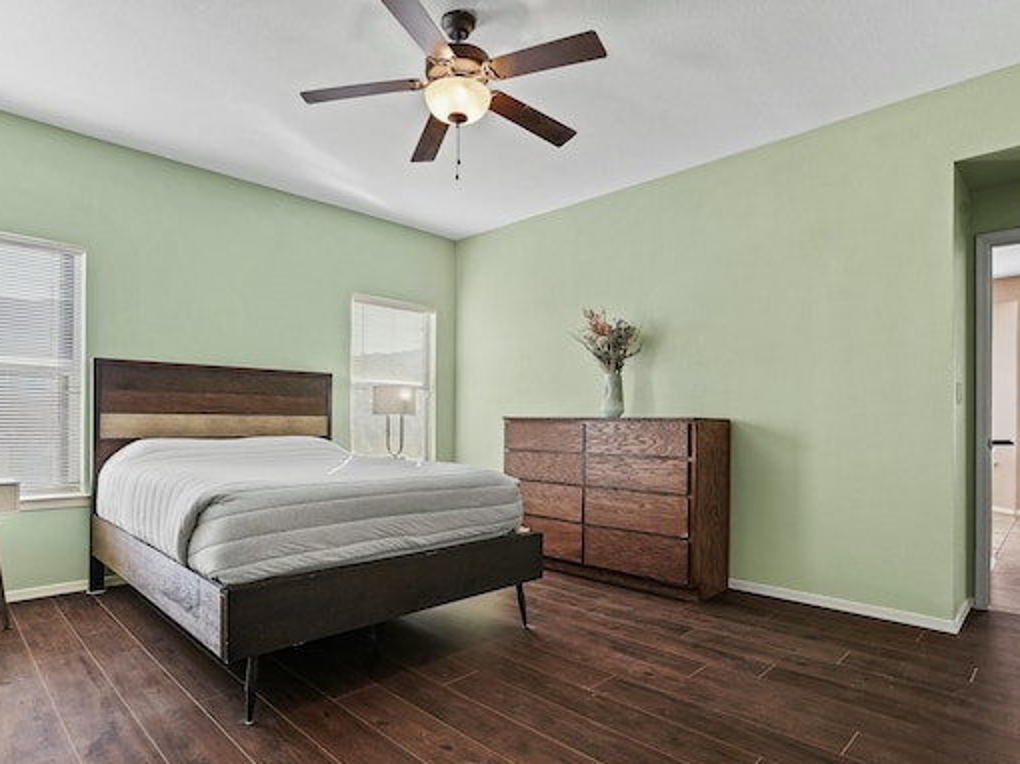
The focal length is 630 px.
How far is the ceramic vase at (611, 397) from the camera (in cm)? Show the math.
Opposite edges: (612, 370), (612, 418)
Actual size ≈ 31.6 cm
Size in the image = 418 − 370 = 48 px
Depth = focal length × actual size / size in the image = 630 × 31.6 / 48 = 414.8 cm
